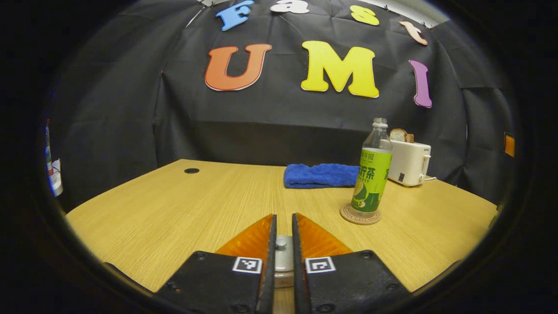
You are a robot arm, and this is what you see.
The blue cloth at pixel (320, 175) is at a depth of 438mm.
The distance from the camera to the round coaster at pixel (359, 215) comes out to 247mm.
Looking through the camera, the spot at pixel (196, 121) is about 601mm away.
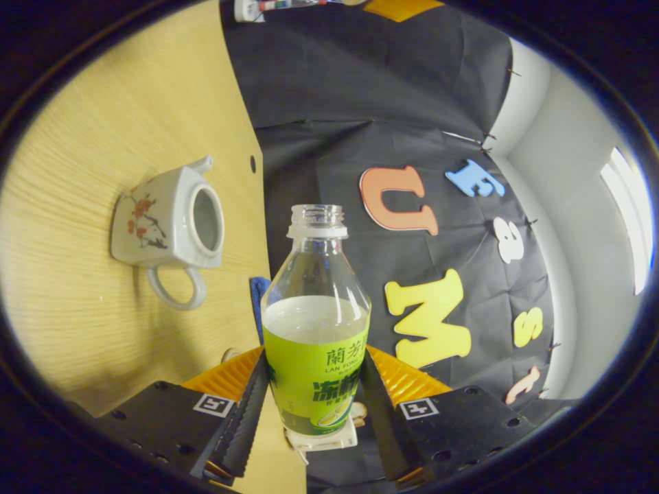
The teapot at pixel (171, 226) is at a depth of 97mm.
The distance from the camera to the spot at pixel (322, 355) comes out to 97mm.
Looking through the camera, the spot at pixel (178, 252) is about 98mm away.
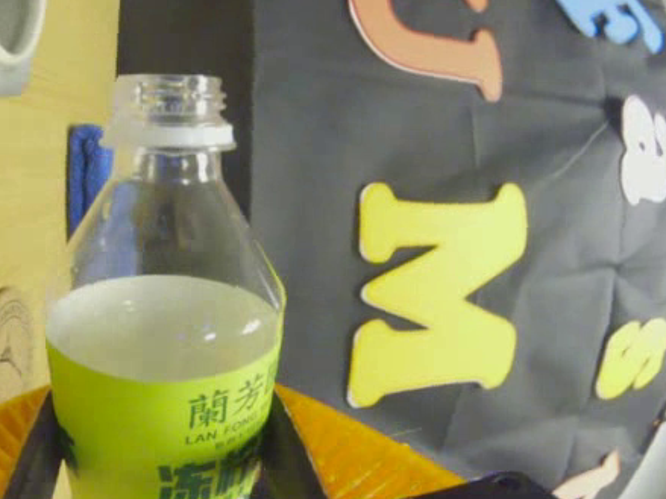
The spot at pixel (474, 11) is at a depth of 778mm.
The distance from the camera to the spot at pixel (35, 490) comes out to 86mm.
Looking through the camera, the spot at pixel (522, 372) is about 825mm away.
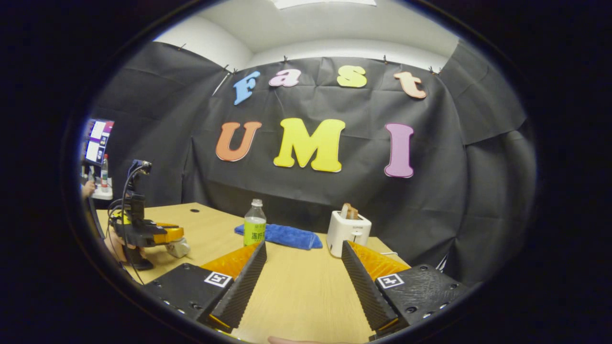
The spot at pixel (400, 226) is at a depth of 610mm.
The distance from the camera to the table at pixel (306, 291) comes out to 267mm.
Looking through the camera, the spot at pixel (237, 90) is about 1055mm away.
